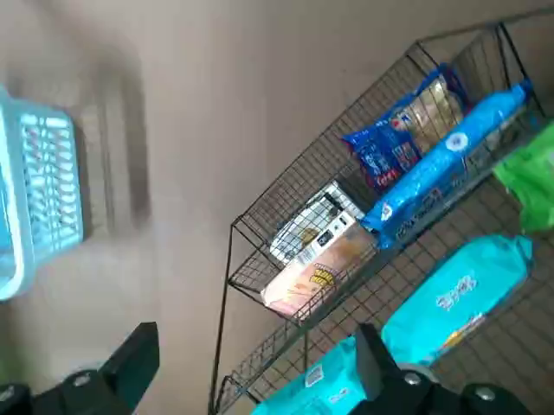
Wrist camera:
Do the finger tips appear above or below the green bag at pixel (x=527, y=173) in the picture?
below
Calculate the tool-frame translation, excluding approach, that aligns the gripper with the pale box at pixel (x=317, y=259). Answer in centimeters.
right by 5.5 centimeters, down by 3.6 centimeters
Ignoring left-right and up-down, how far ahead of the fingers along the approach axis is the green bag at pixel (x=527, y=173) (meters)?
about 0.050 meters
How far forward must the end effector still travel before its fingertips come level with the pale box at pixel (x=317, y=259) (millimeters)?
about 250 millimeters
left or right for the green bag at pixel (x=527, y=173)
right
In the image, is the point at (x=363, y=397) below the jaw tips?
yes
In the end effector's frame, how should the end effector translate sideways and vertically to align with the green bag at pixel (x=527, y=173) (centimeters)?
right by 15.6 centimeters, up by 7.0 centimeters
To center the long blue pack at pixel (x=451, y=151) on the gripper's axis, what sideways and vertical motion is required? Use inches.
right by 7.9 inches, up by 3.7 inches
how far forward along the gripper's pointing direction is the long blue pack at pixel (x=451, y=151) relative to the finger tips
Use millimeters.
about 230 millimeters
